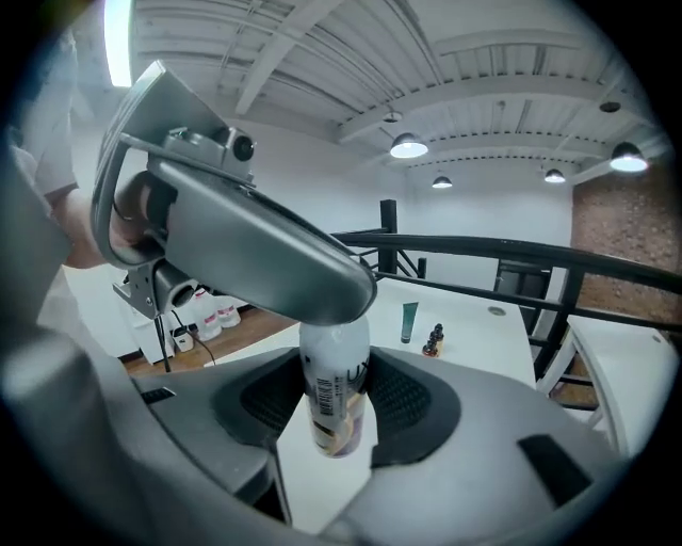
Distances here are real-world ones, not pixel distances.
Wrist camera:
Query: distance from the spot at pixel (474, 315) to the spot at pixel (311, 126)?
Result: 339.9 cm.
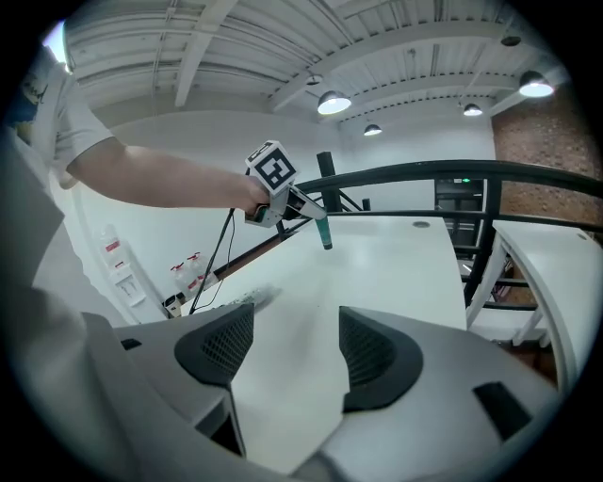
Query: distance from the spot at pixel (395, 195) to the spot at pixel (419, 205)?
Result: 97.2 cm.
